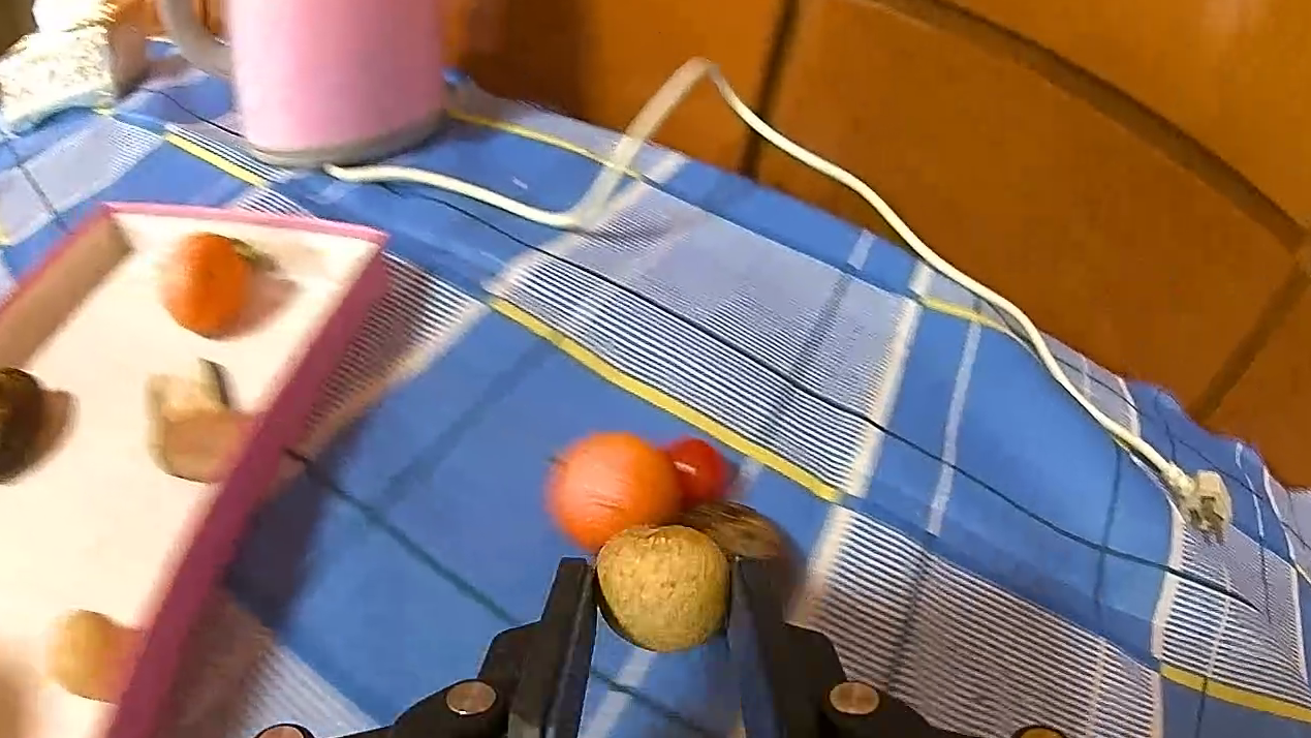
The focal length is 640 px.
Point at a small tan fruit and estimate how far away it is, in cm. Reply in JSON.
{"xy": [664, 586], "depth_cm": 11.6}
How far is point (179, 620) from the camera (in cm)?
13.1
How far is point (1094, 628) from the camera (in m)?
0.21
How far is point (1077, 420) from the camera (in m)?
0.28
